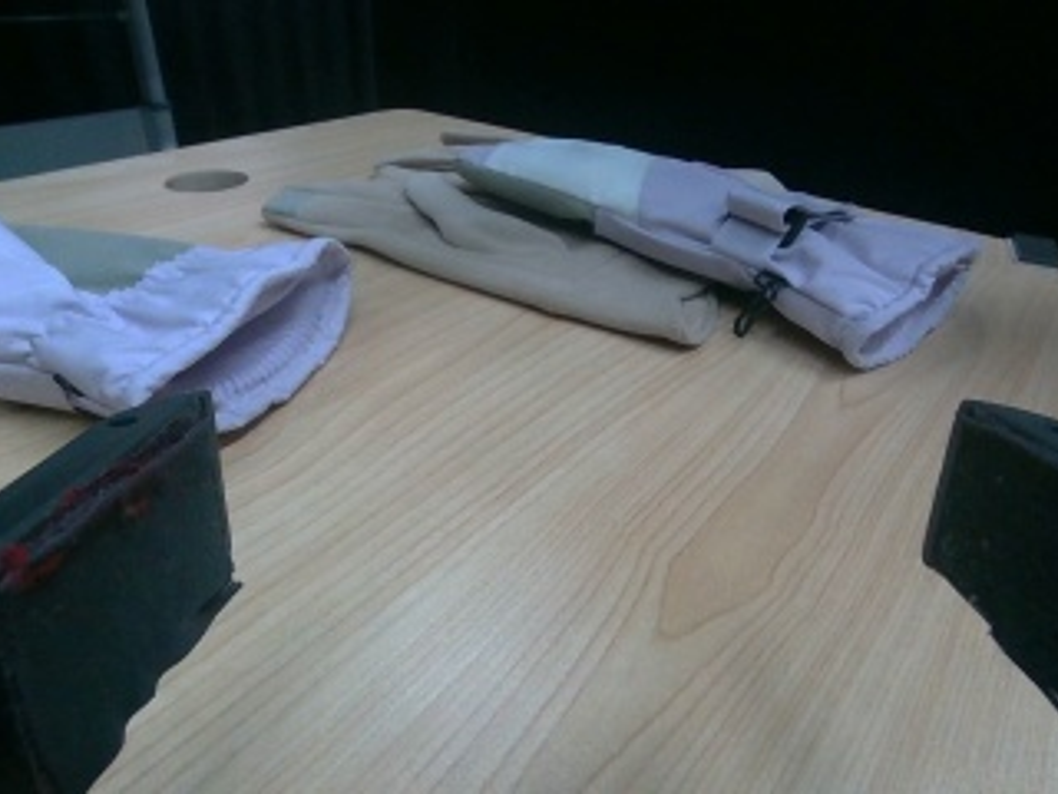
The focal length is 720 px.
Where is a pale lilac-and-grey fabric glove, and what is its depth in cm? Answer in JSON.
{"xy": [861, 272], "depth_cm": 26.4}
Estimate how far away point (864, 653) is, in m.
0.161
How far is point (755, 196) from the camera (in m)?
0.288
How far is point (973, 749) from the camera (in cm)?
14.2
